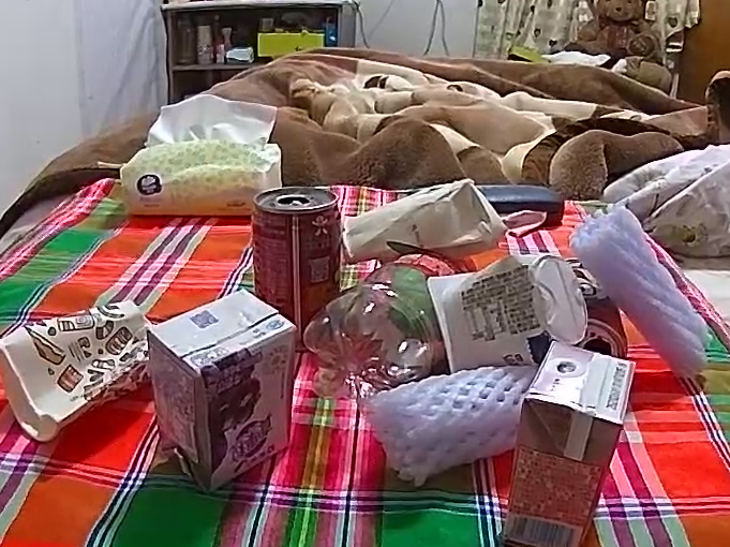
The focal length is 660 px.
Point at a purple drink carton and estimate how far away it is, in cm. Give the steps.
Pixel: (223, 405)
Endpoints: (154, 417), (296, 362)
Size in the image = √((296 - 154)² + (417 - 362)²) = 152 px
Physical size ≈ 6.5 cm
Distance from the camera = focal length × physical size / size in the image = 660 × 6.5 / 152 = 28.2 cm
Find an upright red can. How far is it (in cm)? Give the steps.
Pixel: (295, 253)
Endpoints: (252, 257), (341, 257)
Size in the image = 341 - 252 = 89 px
Physical size ≈ 4.9 cm
Distance from the camera = focal length × physical size / size in the image = 660 × 4.9 / 89 = 36.3 cm
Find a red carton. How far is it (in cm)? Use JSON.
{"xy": [560, 463], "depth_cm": 23.0}
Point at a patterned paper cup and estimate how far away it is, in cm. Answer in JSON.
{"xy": [68, 361], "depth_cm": 31.9}
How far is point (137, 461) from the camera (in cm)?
29.5
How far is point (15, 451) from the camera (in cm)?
29.3
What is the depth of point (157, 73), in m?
2.23
